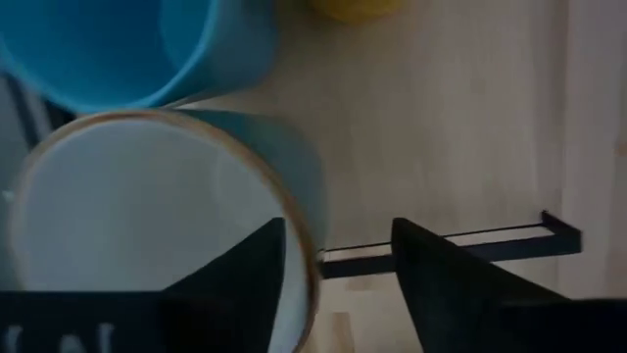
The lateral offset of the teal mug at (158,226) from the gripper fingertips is 68 millimeters left.
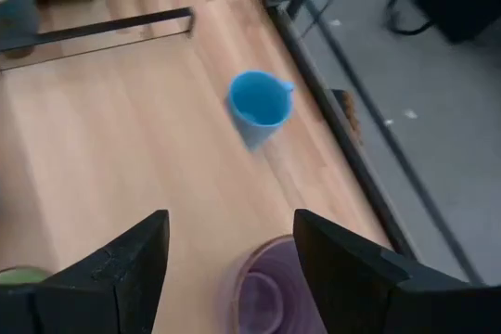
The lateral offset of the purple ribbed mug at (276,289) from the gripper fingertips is 48 millimeters right.
